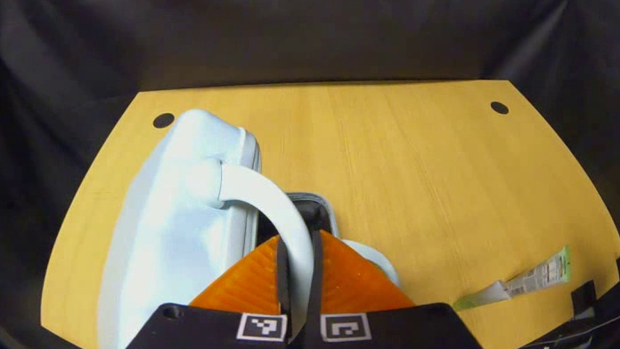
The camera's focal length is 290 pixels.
Operator: Check which of the spot at pixel (386, 260) and the spot at pixel (516, 145) is farther from the camera.
Robot: Farther: the spot at pixel (516, 145)
Operator: Tell me the depth offset from the spot at pixel (126, 156) to the spot at pixel (253, 90).
Robot: 127mm farther.
Operator: Is the spot at pixel (501, 31) nearer the camera than the spot at pixel (74, 156), or is it the reverse?
Robot: The spot at pixel (501, 31).
Operator: Estimate the distance from the camera to the spot at pixel (510, 2).
Robot: The spot at pixel (510, 2) sits about 453mm away.
